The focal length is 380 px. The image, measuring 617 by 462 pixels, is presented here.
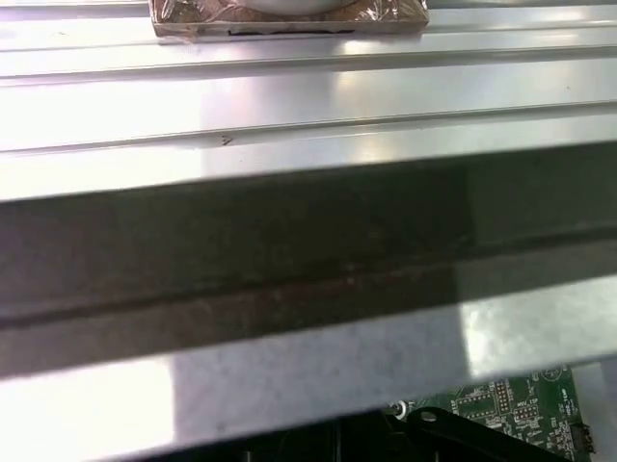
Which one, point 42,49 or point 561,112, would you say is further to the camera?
point 561,112

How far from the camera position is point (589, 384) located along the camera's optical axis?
0.21 m

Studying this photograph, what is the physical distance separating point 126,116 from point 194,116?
3.5 centimetres

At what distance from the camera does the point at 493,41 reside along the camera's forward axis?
0.796ft

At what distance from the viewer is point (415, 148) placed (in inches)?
8.89

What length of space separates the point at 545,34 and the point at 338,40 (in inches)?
5.57

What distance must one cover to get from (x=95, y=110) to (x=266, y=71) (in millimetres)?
95

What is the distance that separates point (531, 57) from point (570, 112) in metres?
0.04

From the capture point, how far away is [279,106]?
218mm

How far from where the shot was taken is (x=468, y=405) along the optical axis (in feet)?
0.60

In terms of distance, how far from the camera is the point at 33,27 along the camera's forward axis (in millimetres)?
200

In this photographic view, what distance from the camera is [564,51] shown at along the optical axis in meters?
0.25

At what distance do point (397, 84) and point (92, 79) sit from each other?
0.568ft

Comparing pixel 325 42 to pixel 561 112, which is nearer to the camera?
pixel 325 42

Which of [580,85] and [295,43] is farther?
[580,85]

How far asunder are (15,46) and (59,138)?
0.05m

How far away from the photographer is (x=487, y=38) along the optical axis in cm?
24.2

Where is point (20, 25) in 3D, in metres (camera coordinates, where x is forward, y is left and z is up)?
(0.199, 0.150, 0.110)

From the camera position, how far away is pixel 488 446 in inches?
3.59

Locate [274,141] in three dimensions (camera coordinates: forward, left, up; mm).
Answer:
(217, 18, 54)

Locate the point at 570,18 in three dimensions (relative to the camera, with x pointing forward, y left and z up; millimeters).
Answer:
(254, -177, 145)
